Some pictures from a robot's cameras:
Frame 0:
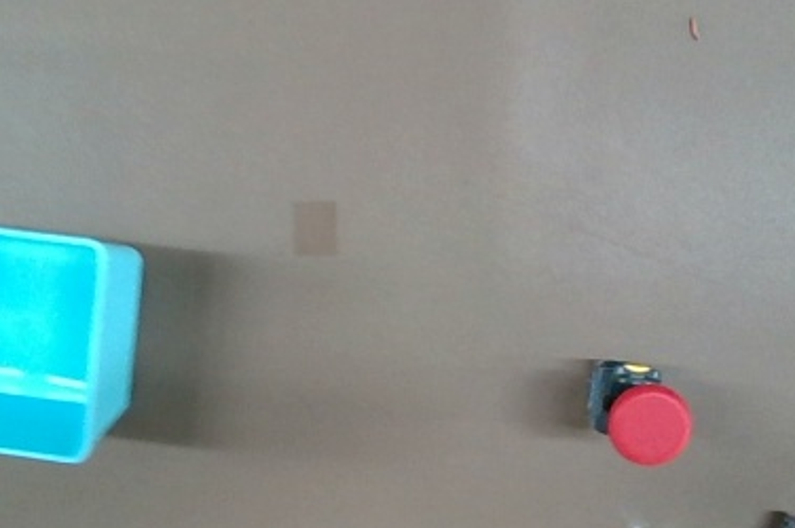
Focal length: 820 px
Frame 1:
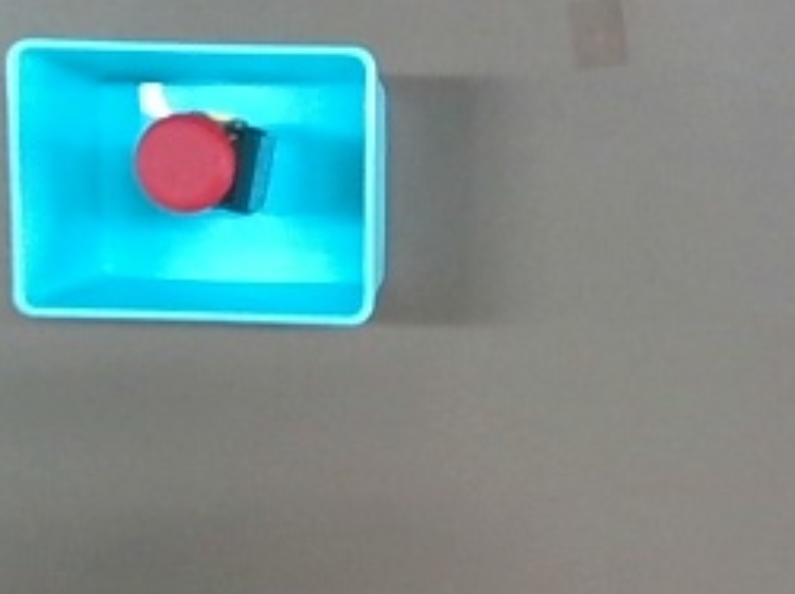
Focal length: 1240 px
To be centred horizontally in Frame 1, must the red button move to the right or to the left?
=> right
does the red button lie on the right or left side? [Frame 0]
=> right
